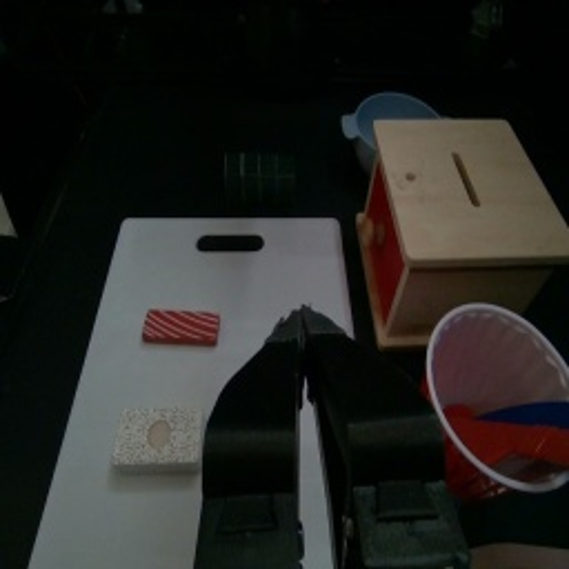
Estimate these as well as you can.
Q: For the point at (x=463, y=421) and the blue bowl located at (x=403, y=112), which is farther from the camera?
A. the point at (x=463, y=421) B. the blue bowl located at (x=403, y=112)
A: B
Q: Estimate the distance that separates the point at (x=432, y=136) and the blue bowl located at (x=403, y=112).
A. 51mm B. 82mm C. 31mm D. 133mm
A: D
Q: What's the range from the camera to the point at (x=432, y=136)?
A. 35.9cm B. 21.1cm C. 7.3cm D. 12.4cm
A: A
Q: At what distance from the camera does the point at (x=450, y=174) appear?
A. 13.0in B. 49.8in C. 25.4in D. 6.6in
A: A
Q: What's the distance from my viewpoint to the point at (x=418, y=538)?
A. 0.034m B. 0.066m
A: B
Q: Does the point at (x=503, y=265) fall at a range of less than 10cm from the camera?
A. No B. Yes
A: A
